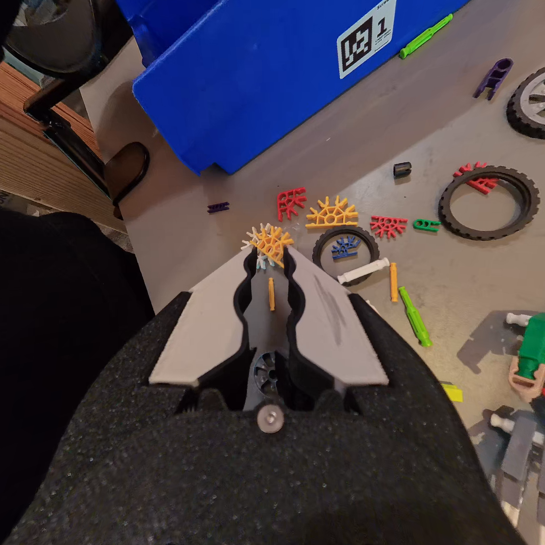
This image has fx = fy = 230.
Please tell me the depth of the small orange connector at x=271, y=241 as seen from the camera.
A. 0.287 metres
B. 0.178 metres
B. 0.178 metres
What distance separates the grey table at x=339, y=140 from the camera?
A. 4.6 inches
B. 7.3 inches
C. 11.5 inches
B. 7.3 inches
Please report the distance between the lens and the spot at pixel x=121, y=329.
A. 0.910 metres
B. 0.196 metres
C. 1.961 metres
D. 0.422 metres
B. 0.196 metres
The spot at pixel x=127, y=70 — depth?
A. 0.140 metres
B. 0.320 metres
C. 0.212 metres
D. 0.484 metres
B. 0.320 metres
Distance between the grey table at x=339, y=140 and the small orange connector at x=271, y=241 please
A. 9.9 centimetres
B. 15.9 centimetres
A. 9.9 centimetres
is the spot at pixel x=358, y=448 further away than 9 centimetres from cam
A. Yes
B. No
B. No
